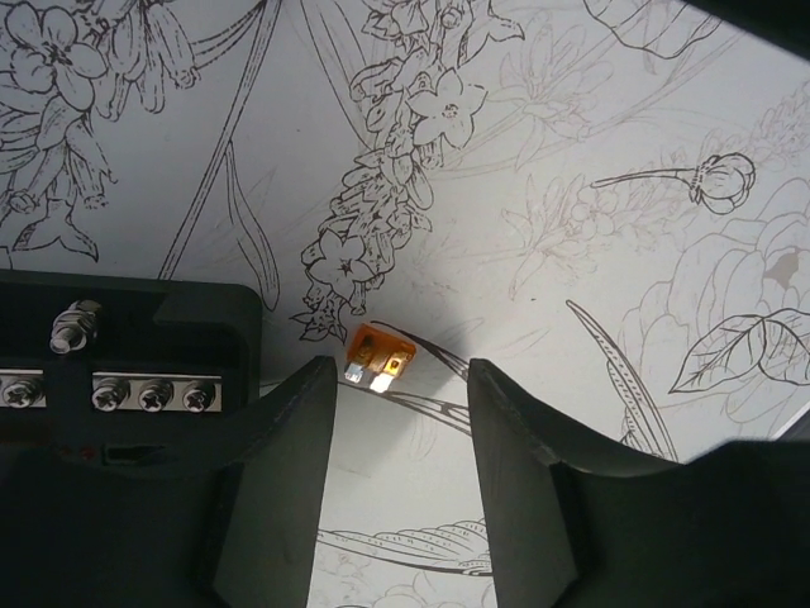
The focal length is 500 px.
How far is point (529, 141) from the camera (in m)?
0.141
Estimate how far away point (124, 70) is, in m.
0.120
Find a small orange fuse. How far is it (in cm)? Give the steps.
Location: (381, 355)
Edge pixels: (350, 349), (403, 370)
Span in the image = √((403 - 350)² + (370 - 349)²) = 57 px
True span ≈ 1.8 cm
Distance from the camera = focal length · true span / span in the image = 500 · 1.8 / 57 = 15.8 cm
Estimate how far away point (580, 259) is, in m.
0.155
